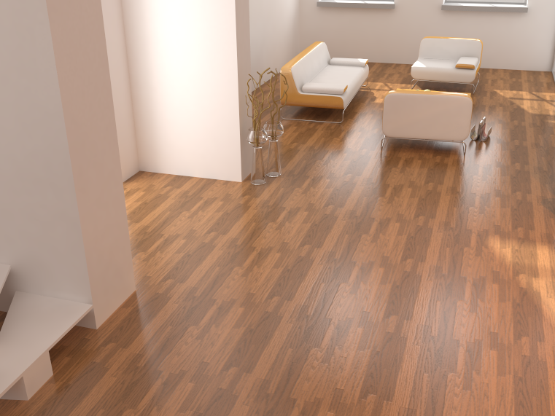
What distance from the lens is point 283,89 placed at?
26.6 ft

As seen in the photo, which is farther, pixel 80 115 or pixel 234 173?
pixel 234 173

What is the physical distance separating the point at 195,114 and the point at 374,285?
2.64 m

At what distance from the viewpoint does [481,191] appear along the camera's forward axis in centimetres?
607

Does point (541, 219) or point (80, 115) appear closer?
point (80, 115)

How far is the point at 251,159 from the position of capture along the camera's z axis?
6.53 metres

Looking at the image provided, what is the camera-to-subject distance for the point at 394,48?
11.2 metres

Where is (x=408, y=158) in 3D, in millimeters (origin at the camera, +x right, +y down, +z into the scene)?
(1400, -528, 6906)

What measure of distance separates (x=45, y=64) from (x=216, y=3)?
2.60 m

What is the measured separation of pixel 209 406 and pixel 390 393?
980 millimetres

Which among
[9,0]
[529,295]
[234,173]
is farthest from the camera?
[234,173]

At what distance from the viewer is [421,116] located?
22.5 feet

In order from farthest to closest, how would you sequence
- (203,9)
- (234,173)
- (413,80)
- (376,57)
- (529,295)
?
(376,57) > (413,80) > (234,173) > (203,9) > (529,295)

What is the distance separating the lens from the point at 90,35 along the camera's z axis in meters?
3.67

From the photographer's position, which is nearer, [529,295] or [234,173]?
[529,295]

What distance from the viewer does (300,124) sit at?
8054 mm

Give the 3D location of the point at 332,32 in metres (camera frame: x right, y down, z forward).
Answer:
(0.98, -3.10, 11.45)

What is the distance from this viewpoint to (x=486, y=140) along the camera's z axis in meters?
7.43

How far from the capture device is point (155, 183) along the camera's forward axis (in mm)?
6323

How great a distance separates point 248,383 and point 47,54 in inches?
81.8

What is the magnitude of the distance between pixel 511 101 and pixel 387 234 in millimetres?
4670

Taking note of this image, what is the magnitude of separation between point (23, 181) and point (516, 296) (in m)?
3.26

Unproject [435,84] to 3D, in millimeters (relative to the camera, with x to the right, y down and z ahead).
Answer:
(2418, -1893, 9910)
